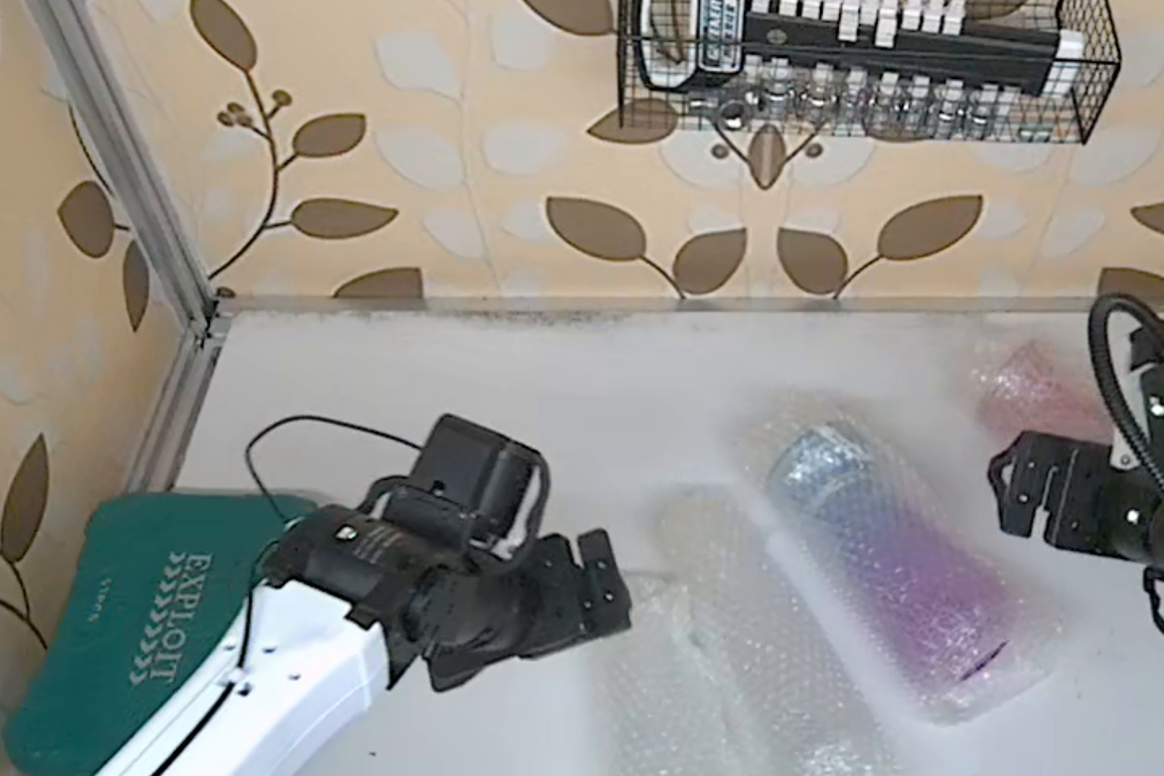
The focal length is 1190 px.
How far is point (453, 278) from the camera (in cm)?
125.3
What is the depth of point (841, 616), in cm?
97.9
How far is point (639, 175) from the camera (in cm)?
114.5
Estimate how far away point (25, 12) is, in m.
0.983
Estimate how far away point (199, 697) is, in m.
0.495
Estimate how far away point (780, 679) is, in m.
0.875
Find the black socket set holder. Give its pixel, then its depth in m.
(704, 23), 0.861 m
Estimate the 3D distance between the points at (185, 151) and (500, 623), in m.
0.698
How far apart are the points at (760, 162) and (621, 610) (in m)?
0.552
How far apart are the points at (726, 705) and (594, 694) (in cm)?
11.9
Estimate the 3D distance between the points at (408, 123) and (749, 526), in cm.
48.7
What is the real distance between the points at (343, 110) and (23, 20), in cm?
26.1
